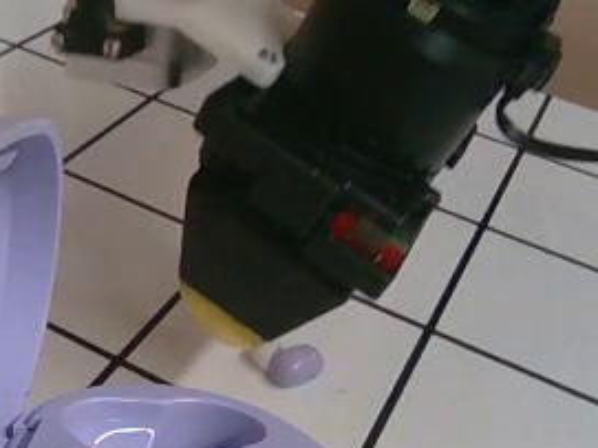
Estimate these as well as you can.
Camera-to-point (294, 168) range, in centimeters? Roughly is fine. Leave out the unit. 23
what is distance between point (168, 146) and point (87, 25)
Give it in centimeters. Roughly is fine. Leave out the unit. 22
does point (338, 268) sit further than 30 cm away from the lens
(yes/no) no
Quick check: how far is point (338, 268) from point (195, 93), in centimeters? Roughly is fine. Leave out the unit. 32
Point (442, 416) from point (577, 340), distance, in centimeters? Roughly is fine. Leave out the unit. 9
